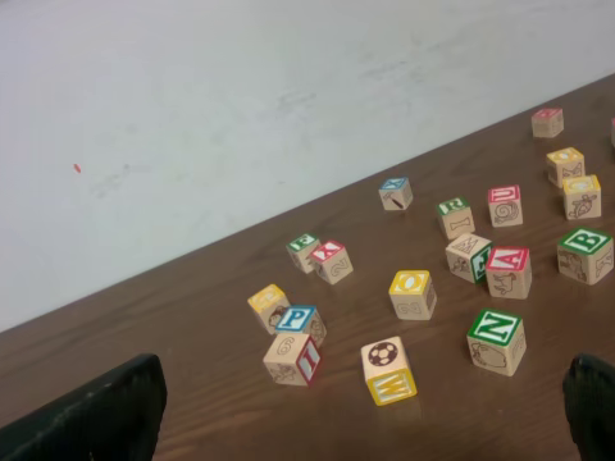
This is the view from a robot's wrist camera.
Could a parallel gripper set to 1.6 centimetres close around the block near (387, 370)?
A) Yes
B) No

B

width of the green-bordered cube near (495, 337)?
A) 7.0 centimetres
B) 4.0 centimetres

B

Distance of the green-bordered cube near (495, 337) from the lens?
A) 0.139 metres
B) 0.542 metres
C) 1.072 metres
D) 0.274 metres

D

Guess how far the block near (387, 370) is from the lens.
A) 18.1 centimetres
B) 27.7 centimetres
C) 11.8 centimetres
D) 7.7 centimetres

B

